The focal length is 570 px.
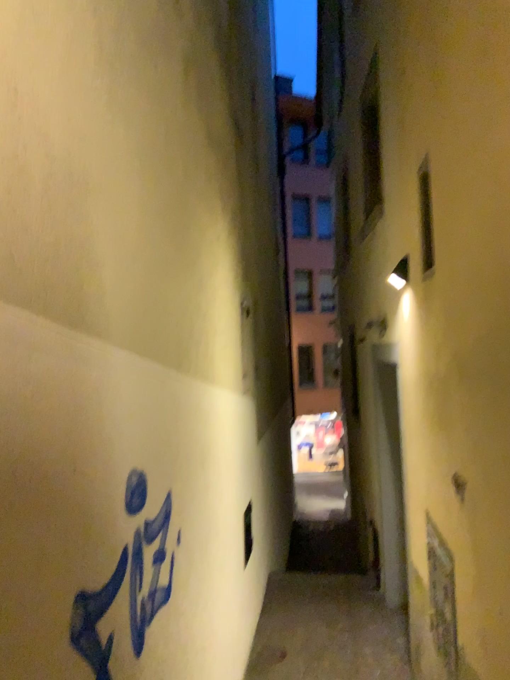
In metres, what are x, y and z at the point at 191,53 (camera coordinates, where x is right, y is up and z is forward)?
(-0.37, 1.66, 3.37)

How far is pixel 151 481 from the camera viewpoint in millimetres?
2342

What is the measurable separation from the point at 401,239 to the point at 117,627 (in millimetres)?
3441

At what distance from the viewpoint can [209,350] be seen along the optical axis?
360cm

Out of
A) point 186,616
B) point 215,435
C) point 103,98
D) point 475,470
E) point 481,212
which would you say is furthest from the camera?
point 215,435

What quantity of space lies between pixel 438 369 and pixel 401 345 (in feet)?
3.58

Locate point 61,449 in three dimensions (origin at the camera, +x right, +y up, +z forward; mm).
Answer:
(-509, -307, 1499)

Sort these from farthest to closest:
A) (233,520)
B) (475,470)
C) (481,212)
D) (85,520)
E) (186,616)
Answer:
(233,520) > (186,616) > (475,470) > (481,212) > (85,520)

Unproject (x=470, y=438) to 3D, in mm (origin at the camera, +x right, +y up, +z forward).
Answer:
(902, -441, 2365)

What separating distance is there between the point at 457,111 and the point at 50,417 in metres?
2.08

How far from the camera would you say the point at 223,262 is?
4094 millimetres

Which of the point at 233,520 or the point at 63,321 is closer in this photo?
the point at 63,321

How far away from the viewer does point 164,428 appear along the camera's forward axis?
2572mm

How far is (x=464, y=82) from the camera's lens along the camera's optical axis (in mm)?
2336

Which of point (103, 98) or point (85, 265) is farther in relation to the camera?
point (103, 98)

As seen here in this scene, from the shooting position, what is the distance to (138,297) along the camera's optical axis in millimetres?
2207

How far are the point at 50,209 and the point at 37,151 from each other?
0.15m

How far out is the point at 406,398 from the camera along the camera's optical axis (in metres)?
3.66

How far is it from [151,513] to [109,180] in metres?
1.28

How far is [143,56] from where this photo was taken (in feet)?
7.97

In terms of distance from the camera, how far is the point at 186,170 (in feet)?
10.2

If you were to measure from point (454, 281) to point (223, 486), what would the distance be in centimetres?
224
